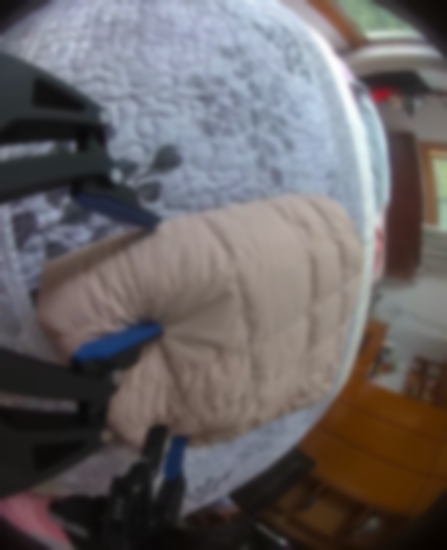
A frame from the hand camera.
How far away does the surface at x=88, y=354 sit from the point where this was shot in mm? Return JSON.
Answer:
{"value_mm": 64}
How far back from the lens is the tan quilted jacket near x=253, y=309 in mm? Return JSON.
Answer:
{"value_mm": 128}
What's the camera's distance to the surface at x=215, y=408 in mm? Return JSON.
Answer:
{"value_mm": 136}
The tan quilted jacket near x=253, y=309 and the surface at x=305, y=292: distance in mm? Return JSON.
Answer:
{"value_mm": 52}
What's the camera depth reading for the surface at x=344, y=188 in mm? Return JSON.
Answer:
{"value_mm": 335}
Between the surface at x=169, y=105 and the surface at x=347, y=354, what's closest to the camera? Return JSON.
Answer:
{"value": "surface at x=169, y=105"}
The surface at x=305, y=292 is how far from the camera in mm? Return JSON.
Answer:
{"value_mm": 151}
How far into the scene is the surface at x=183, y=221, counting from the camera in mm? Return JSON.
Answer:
{"value_mm": 132}
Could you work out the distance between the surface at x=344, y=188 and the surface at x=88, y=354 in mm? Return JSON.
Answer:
{"value_mm": 457}
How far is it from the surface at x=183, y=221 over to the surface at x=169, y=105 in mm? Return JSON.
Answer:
{"value_mm": 111}
